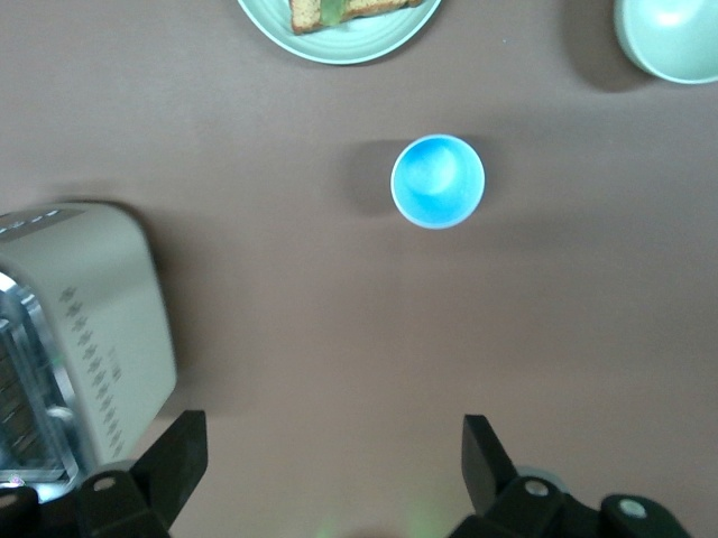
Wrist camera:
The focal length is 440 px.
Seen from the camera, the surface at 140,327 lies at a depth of 434 millimetres.
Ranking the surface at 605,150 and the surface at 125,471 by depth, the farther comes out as the surface at 605,150.
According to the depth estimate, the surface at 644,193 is 440 millimetres from the camera.
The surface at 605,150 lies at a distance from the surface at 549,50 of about 112 millimetres.
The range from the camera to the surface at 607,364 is 516 millimetres.
